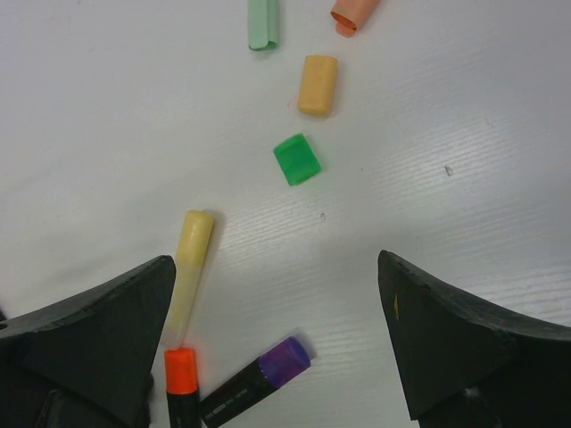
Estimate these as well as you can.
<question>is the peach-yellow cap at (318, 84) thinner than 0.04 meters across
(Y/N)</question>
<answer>Y</answer>
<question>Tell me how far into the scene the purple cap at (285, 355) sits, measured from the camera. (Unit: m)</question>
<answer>The picture puts the purple cap at (285, 355) at a depth of 0.256 meters.</answer>
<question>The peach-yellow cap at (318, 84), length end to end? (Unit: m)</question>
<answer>A ruler laid along the peach-yellow cap at (318, 84) would read about 0.042 meters.</answer>
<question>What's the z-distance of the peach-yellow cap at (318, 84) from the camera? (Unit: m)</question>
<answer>The camera is separated from the peach-yellow cap at (318, 84) by 0.249 meters.</answer>
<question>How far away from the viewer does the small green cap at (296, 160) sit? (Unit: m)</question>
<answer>Along the camera's viewing axis, the small green cap at (296, 160) is 0.260 meters out.</answer>
